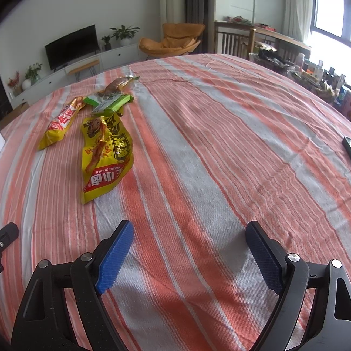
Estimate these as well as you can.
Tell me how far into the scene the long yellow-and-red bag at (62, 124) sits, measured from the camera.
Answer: Approx. 21.2 centimeters.
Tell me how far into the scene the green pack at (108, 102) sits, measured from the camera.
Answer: Approx. 23.6 centimeters.
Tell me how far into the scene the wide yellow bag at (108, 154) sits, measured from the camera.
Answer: Approx. 15.4 centimeters.
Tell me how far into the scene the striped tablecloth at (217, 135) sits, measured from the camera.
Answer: Approx. 18.2 centimeters.
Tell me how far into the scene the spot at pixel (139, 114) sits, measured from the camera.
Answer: Approx. 22.5 centimeters.
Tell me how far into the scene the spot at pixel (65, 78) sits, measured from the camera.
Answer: Approx. 183.2 centimeters.
